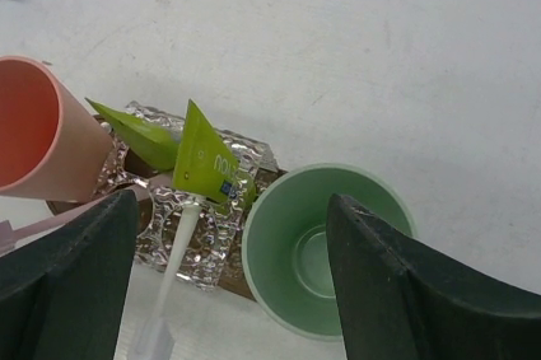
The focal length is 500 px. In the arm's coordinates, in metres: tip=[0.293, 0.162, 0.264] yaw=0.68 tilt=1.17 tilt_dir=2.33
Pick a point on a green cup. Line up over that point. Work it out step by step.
Green cup: at (285, 261)
Going straight down, the gripper lands at: (293, 257)
Offset right in the image ≈ -0.005 m
Offset up in the image ≈ -0.004 m
Image right, in the arm's axes = (cos(yaw), sin(yaw)) = (cos(0.68), sin(0.68)) = (0.778, 0.629)
Image up, in the arm's axes = (-sin(yaw), cos(yaw)) = (-0.629, 0.778)
Move = offset right × image right + offset up × image up = -0.005 × (0.778, 0.629) + (-0.004) × (-0.629, 0.778) = (-0.001, -0.006) m
New position = tip + move = (0.293, 0.162) + (-0.001, -0.006) = (0.292, 0.156) m
Length of the move = √((-0.001)² + (-0.006)²) = 0.006 m
Lined up to begin with (within 0.02 m)? 0.006 < 0.02, so yes
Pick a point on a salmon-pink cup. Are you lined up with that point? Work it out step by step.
Salmon-pink cup: at (17, 136)
Going straight down, the gripper lands at: (293, 257)
Offset right in the image ≈ -0.199 m
Offset up in the image ≈ 0.085 m
Image right, in the arm's axes = (cos(yaw), sin(yaw)) = (cos(0.68), sin(0.68)) = (0.778, 0.629)
Image up, in the arm's axes = (-sin(yaw), cos(yaw)) = (-0.629, 0.778)
Move = offset right × image right + offset up × image up = -0.199 × (0.778, 0.629) + 0.085 × (-0.629, 0.778) = (-0.208, -0.059) m
New position = tip + move = (0.293, 0.162) + (-0.208, -0.059) = (0.085, 0.103) m
Length of the move = √((-0.208)² + (-0.059)²) = 0.216 m
Lined up (within 0.02 m)? 0.216 ≥ 0.02, so no
